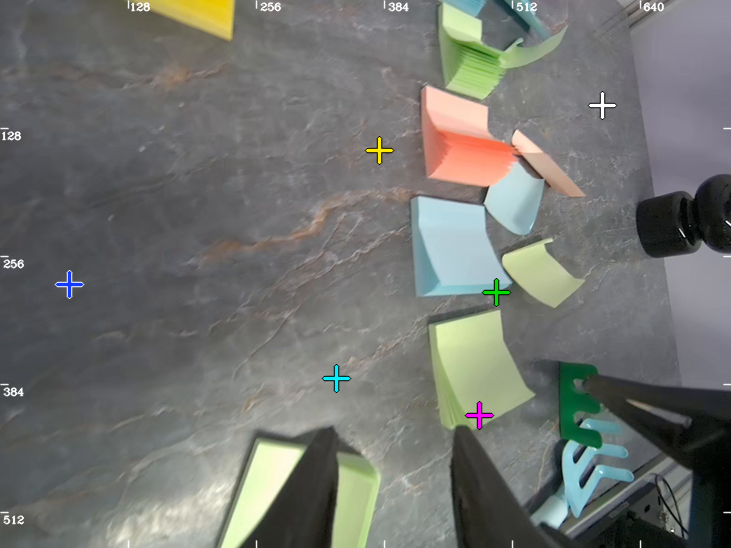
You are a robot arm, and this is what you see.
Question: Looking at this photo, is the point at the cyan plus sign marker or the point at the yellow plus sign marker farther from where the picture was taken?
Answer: point at the yellow plus sign marker

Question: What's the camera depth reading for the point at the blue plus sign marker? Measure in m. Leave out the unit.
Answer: 0.159

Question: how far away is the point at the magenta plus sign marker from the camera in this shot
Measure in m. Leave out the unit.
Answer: 0.222

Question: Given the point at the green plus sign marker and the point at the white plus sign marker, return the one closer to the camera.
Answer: point at the green plus sign marker

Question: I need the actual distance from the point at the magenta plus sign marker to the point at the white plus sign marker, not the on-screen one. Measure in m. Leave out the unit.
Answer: 0.482

